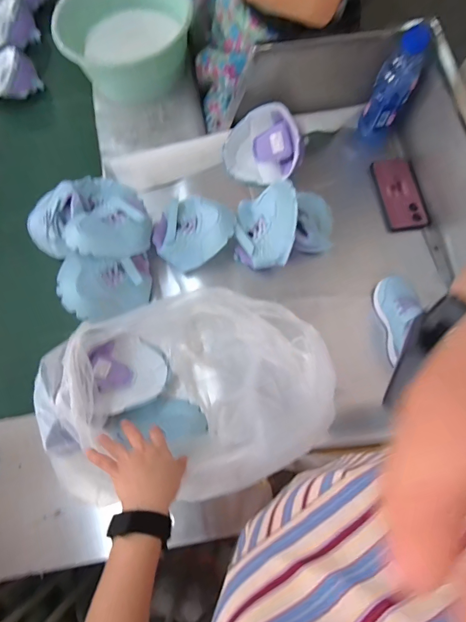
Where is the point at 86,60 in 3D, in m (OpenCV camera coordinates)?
(-0.344, -0.590, 0.800)

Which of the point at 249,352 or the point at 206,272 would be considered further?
the point at 206,272

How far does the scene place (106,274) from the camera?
604 millimetres

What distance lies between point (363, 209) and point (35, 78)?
0.861m

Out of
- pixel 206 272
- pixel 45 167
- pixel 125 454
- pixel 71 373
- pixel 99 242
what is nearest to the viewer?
pixel 125 454

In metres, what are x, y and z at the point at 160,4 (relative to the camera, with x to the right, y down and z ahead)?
(-0.167, -0.710, 0.787)

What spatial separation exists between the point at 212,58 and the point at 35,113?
18.67 inches

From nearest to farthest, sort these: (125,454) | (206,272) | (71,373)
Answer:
1. (125,454)
2. (71,373)
3. (206,272)

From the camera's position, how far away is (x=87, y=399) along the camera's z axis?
51.9 centimetres

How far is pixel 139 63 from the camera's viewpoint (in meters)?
0.842

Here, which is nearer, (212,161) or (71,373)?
(71,373)

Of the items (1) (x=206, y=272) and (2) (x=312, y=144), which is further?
(2) (x=312, y=144)

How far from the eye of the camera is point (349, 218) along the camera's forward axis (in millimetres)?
729

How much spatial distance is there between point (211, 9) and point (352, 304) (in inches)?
29.71

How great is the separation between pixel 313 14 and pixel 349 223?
0.361 meters

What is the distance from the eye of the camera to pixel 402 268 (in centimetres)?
67.7

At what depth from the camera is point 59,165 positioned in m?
0.840

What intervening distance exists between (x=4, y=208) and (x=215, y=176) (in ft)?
1.623

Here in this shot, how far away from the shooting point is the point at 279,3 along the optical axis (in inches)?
21.61

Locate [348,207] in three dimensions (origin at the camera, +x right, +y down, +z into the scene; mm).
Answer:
(249, -222, 733)

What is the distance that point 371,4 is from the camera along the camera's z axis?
0.981 metres

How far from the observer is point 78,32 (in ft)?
2.531

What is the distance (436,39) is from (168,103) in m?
0.555
